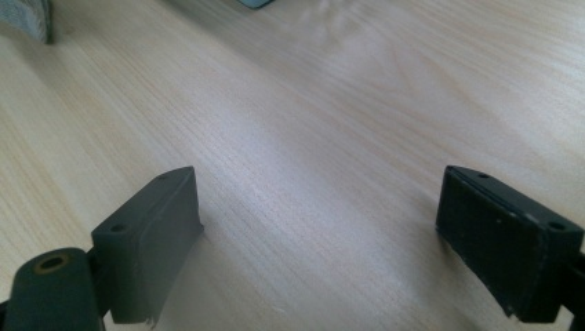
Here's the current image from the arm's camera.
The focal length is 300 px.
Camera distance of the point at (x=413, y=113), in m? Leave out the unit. 0.123
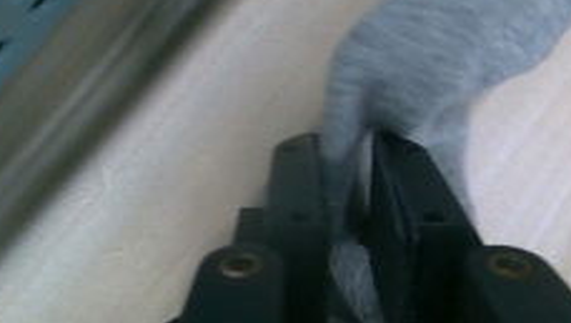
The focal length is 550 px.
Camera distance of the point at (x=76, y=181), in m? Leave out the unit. 0.135
